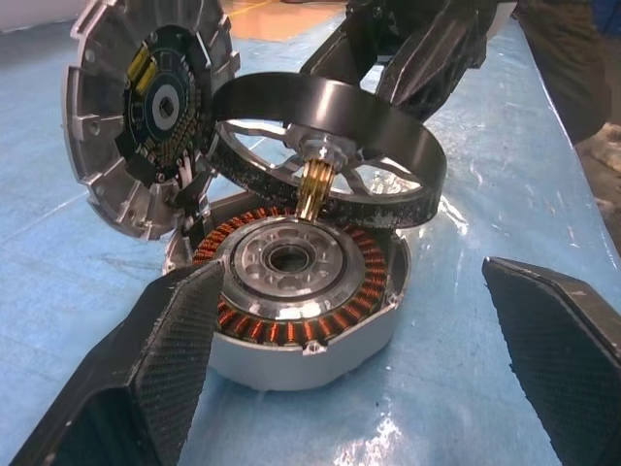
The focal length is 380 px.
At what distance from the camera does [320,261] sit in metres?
0.150

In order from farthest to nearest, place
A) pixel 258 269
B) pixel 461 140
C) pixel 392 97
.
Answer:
pixel 461 140 → pixel 258 269 → pixel 392 97

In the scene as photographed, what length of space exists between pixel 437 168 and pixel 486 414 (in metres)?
0.088

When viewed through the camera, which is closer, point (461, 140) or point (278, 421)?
point (278, 421)

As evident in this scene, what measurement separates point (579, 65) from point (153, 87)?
3.442 ft

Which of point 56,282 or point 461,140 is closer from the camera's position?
point 56,282

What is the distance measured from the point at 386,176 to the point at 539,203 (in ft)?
0.321

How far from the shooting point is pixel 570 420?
0.225 ft

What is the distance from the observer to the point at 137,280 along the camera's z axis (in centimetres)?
17.7

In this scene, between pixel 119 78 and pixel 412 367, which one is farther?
pixel 412 367

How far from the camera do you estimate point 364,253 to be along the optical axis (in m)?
0.156

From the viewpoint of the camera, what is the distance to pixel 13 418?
0.413 ft

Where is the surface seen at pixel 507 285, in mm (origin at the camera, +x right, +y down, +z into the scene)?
(47, 12, 91)

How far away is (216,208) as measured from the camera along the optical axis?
16.8 centimetres

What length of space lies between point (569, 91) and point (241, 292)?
3.407 feet

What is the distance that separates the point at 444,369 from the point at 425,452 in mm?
34

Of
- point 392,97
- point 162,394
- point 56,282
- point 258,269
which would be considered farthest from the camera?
point 56,282

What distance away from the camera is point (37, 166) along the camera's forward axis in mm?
253

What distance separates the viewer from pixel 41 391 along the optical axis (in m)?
0.133

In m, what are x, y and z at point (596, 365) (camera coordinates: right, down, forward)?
(0.047, 0.021, 0.062)

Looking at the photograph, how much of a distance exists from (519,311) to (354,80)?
0.416ft

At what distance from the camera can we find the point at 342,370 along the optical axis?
0.426 feet

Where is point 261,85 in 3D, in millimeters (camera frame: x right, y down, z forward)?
(-15, -44, 111)
